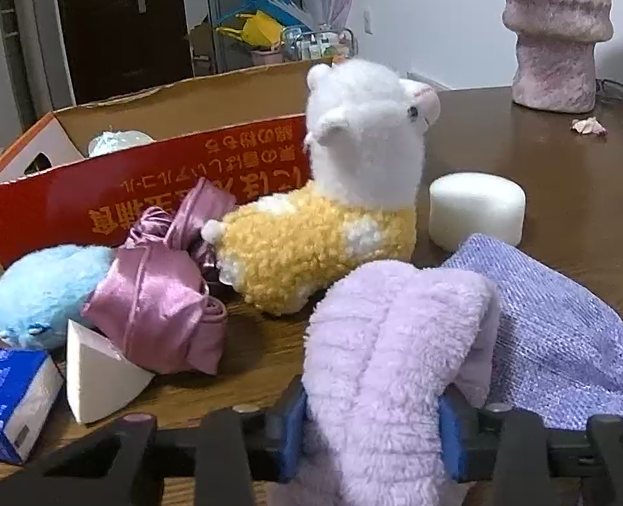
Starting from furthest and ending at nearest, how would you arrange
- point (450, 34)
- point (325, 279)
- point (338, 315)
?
point (450, 34) > point (325, 279) > point (338, 315)

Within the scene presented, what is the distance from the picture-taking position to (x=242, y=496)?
0.070 m

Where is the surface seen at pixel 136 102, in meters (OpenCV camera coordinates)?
(-0.192, -0.162, 0.500)

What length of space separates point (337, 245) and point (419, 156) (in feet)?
0.184

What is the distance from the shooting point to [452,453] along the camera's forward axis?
103mm

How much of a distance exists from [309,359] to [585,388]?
0.326 ft

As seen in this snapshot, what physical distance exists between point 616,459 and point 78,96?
5.043 meters

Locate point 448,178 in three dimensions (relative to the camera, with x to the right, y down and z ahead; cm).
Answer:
(8.5, -4.7, 30.2)

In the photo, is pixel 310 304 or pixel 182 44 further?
pixel 182 44

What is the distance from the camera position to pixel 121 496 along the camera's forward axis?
0.222 ft

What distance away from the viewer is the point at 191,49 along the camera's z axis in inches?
166.42

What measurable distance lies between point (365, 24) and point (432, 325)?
188.7cm

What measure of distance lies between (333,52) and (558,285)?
1.857 meters

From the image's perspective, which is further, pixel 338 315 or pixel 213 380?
pixel 213 380

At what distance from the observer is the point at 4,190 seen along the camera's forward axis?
0.297 metres

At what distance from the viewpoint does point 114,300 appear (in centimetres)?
19.7

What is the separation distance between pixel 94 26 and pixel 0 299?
15.354ft

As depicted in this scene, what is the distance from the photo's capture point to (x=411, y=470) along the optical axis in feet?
0.374

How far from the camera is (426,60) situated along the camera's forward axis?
1.351 metres

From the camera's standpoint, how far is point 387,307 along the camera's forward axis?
14.0cm

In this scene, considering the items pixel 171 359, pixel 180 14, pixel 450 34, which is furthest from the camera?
pixel 180 14

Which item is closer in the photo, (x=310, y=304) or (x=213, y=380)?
(x=213, y=380)

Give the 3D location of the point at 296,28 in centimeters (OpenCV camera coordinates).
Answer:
(-9.3, -105.6, 218.3)
